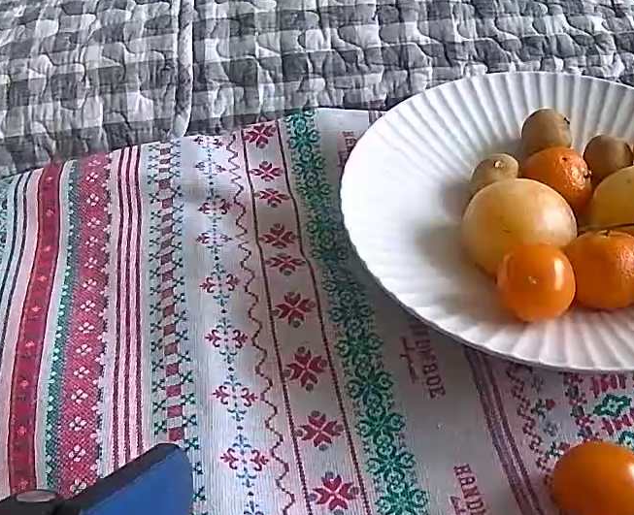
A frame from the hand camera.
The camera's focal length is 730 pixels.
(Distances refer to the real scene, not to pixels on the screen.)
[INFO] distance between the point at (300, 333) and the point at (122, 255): 4.3 inches
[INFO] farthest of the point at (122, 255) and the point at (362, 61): the point at (362, 61)
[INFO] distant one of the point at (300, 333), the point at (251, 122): the point at (251, 122)
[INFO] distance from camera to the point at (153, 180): 15.0 inches
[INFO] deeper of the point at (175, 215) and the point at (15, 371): the point at (175, 215)
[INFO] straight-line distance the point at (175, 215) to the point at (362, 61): 5.8 inches
